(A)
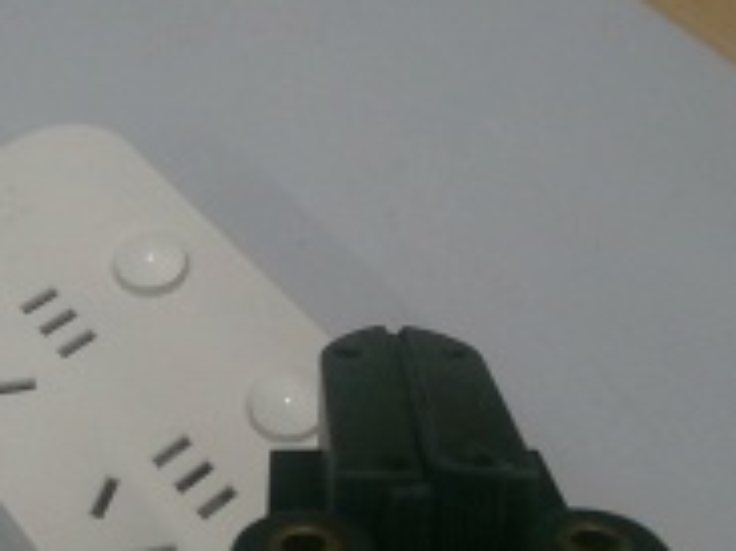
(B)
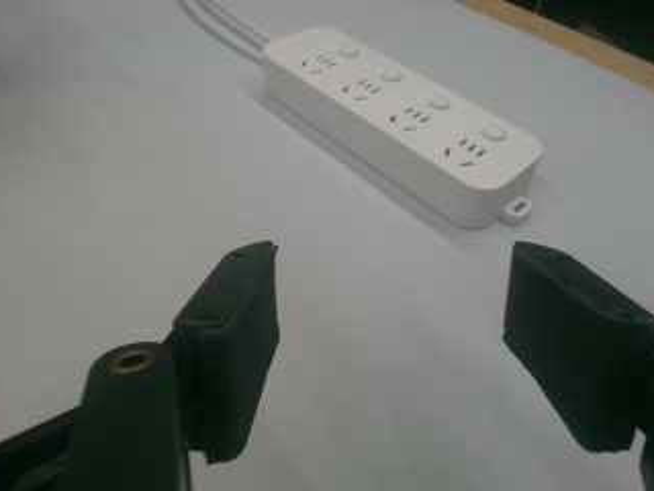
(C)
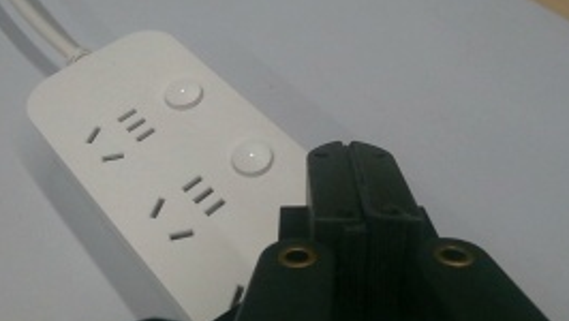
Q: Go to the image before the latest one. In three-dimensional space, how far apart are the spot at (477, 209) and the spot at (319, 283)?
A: Looks like 94 millimeters.
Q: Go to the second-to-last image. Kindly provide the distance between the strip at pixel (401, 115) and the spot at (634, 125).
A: Close to 192 millimeters.
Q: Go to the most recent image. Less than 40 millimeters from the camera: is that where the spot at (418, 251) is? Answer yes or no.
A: no
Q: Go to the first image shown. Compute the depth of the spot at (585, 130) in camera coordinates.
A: Around 262 millimeters.
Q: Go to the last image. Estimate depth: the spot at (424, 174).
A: 200 millimeters.
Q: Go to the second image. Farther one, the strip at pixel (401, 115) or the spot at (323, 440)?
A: I'd go with the strip at pixel (401, 115).
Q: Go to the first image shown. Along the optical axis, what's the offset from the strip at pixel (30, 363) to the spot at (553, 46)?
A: Around 128 millimeters deeper.
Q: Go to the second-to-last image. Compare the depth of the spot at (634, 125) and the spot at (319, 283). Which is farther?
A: The spot at (634, 125) is further.
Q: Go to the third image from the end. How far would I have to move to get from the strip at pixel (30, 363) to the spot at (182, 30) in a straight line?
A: 140 millimeters
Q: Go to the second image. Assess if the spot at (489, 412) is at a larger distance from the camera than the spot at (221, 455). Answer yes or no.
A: yes
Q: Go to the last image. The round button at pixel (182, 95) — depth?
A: Roughly 179 millimeters.
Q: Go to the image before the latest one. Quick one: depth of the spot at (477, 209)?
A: About 238 millimeters.
